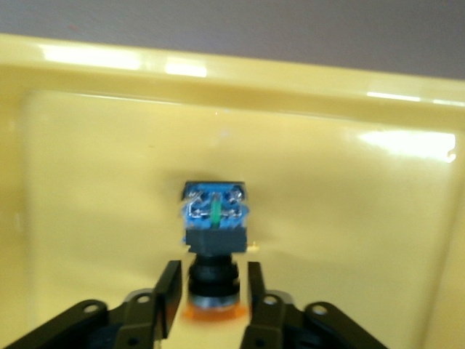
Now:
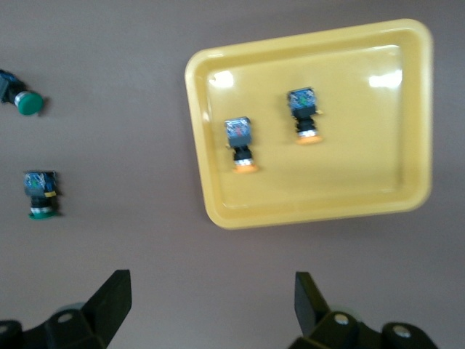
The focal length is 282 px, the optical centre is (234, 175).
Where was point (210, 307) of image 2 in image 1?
out of view
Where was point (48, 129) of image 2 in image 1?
out of view
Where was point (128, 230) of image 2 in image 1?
out of view
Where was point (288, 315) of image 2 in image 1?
out of view
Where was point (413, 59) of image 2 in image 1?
out of view
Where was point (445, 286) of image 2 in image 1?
out of view
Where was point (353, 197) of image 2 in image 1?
out of view
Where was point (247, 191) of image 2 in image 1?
out of view
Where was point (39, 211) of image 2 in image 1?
out of view
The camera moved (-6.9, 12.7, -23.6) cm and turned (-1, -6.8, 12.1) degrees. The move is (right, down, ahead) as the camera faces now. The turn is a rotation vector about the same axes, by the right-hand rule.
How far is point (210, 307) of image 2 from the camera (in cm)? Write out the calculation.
In image 1: out of view, so can't triangulate
Estimated depth ≈ 50.4 cm
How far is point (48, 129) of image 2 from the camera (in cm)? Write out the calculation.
In image 1: out of view, so can't triangulate
Estimated depth ≈ 45.6 cm
